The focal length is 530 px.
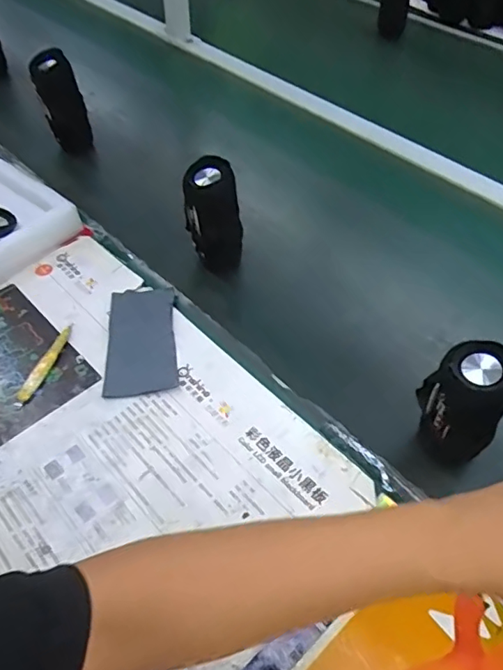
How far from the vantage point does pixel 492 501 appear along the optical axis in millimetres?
351

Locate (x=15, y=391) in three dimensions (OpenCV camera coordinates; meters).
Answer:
(-0.268, 0.064, 0.601)

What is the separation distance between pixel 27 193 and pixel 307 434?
1.969 ft

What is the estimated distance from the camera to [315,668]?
0.429 meters

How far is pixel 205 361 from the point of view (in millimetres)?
627

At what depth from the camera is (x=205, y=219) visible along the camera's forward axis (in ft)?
2.248

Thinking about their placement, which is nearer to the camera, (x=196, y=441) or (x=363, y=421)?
(x=196, y=441)

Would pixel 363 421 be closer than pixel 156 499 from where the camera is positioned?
No

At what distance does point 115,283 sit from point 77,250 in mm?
96

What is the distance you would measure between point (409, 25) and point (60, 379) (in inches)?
47.89

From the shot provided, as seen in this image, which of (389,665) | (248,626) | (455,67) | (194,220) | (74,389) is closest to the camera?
(248,626)

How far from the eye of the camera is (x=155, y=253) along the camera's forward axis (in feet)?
3.163

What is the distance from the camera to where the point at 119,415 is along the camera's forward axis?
580 millimetres

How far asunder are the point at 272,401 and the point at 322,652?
9.72 inches

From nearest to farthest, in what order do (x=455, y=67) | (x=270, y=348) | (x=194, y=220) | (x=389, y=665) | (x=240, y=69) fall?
(x=389, y=665)
(x=194, y=220)
(x=270, y=348)
(x=455, y=67)
(x=240, y=69)

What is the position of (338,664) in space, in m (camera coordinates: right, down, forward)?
(0.071, 0.269, 0.431)

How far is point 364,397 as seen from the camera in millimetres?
838

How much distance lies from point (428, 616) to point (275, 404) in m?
0.247

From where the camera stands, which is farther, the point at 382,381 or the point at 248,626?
the point at 382,381

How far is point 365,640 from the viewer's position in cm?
44.1

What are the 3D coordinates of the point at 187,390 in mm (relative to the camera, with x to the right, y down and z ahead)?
(-73, 63, 599)

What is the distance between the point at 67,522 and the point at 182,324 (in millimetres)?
262

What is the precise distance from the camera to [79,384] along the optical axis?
0.605 meters
